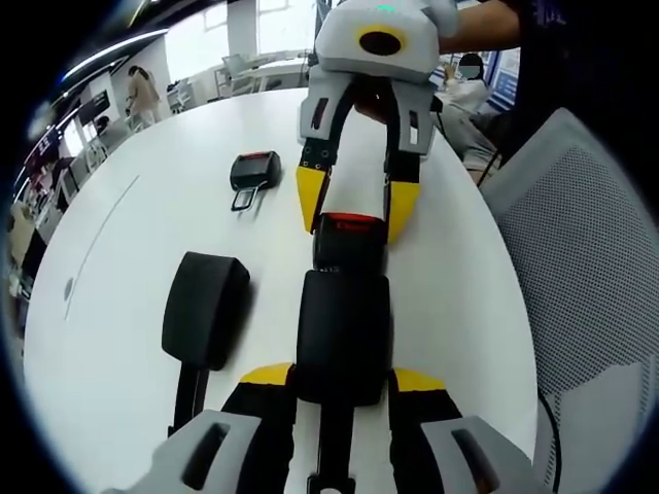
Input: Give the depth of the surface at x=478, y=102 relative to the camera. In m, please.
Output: Close to 0.932 m.
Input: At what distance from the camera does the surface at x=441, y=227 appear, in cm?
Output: Its depth is about 19.0 cm.
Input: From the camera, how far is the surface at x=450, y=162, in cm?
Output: Approximately 26.0 cm.
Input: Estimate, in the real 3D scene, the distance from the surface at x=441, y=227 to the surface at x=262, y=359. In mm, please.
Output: Around 187 mm, point to point.
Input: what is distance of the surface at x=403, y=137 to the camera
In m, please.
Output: Maybe 0.132 m.
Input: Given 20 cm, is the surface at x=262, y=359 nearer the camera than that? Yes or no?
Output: yes
